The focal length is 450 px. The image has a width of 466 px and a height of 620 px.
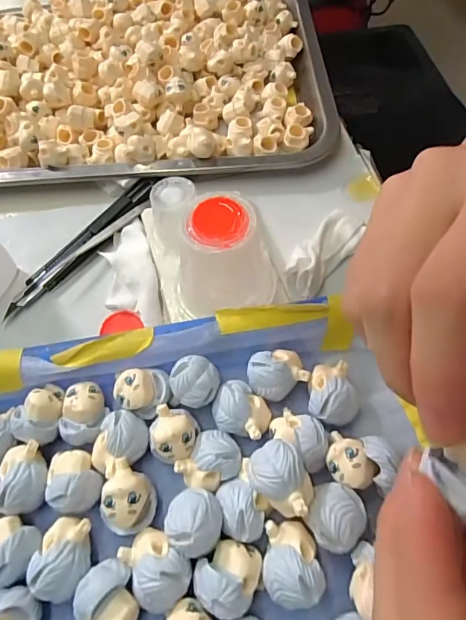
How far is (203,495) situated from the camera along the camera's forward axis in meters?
0.21

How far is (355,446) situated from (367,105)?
0.51 metres

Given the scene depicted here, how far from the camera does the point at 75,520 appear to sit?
212 mm

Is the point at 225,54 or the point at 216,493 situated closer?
the point at 216,493

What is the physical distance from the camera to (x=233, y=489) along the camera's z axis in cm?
21.1

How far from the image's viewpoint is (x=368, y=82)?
0.58 metres

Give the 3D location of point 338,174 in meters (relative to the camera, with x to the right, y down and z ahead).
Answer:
(0.076, -0.103, 0.321)

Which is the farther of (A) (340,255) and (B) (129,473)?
(A) (340,255)

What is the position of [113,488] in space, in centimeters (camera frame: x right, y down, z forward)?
(-5.2, 7.2, 20.5)

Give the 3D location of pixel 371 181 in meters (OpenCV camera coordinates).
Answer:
(0.097, -0.095, 0.313)

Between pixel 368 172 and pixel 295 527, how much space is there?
231 mm

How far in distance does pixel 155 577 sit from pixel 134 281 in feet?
0.48

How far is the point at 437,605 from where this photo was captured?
4.56 inches

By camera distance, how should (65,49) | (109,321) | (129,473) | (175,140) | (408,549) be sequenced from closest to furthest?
(408,549) → (129,473) → (109,321) → (175,140) → (65,49)

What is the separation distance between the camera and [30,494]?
21.4cm

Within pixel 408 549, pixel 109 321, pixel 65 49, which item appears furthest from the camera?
pixel 65 49

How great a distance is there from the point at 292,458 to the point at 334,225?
0.15 m

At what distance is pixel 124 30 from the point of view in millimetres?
373

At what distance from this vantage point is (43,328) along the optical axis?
0.27 meters

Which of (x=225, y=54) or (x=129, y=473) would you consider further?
(x=225, y=54)

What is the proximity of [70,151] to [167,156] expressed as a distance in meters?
0.07

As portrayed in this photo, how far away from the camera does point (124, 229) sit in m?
0.30

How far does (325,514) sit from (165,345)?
101 mm
